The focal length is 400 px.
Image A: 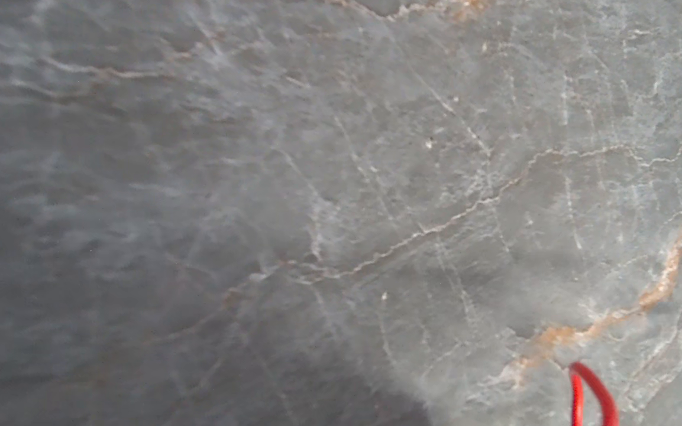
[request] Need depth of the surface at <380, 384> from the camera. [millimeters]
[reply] 94 mm
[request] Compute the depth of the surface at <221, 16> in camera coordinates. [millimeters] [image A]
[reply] 99 mm
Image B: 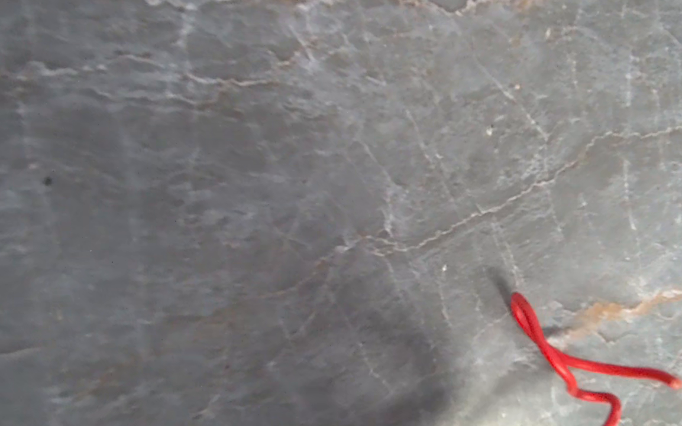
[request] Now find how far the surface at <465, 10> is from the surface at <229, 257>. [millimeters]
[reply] 89 mm
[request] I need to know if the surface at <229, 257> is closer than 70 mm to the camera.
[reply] no
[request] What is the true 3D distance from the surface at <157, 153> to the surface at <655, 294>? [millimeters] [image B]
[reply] 151 mm
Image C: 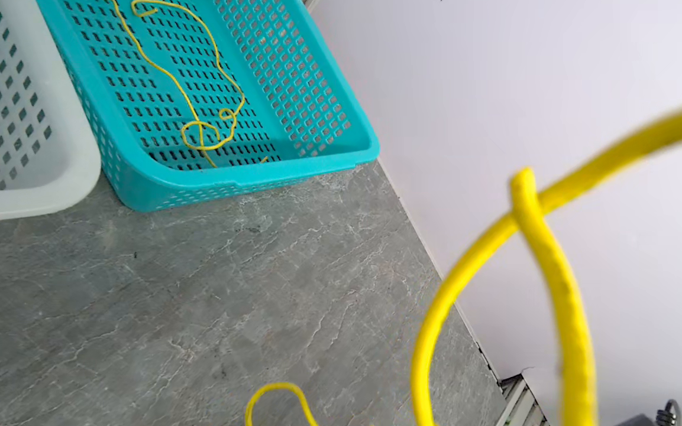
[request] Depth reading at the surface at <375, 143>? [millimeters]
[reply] 468 mm
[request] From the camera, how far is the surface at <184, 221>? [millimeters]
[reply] 411 mm
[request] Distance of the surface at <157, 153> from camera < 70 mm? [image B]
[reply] no
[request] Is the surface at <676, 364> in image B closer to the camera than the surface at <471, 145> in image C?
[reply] yes
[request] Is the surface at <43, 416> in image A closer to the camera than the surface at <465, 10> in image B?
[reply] yes
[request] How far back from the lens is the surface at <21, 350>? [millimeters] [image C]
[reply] 303 mm
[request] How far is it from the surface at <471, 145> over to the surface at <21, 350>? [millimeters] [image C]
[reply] 532 mm
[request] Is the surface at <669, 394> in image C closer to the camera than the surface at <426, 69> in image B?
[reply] no
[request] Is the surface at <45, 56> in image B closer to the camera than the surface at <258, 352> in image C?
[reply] yes
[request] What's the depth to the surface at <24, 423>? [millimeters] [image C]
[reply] 284 mm
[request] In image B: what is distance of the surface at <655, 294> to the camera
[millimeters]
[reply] 113 mm
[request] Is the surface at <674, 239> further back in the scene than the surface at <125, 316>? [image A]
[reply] yes
